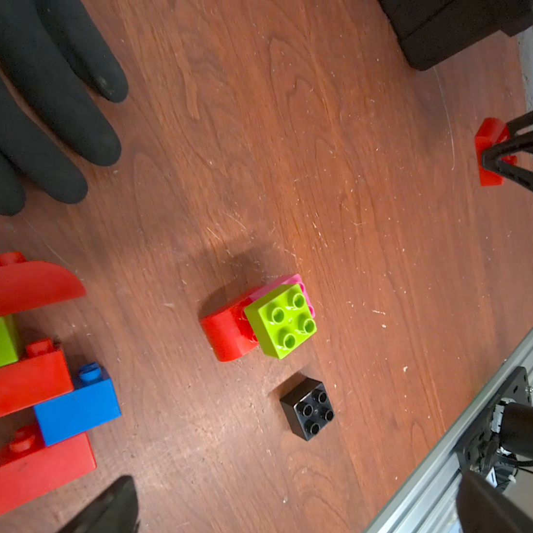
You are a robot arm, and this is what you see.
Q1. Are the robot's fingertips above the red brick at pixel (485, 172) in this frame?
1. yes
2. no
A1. 2. no

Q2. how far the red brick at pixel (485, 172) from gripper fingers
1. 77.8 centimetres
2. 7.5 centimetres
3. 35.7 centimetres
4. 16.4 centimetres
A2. 3. 35.7 centimetres

